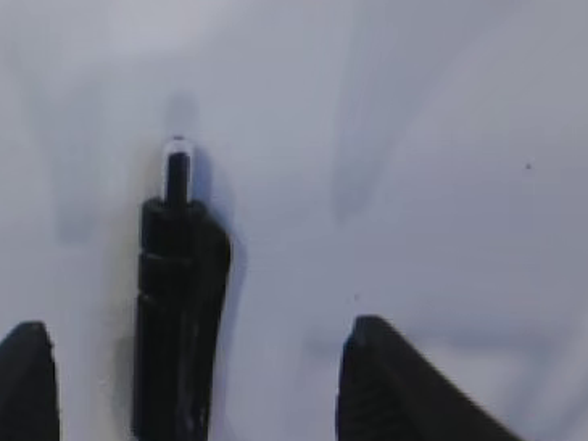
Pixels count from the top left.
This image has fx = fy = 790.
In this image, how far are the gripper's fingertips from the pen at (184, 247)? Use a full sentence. From the fingertips, the distance to the pen at (184, 247) comes to 1.8 centimetres.
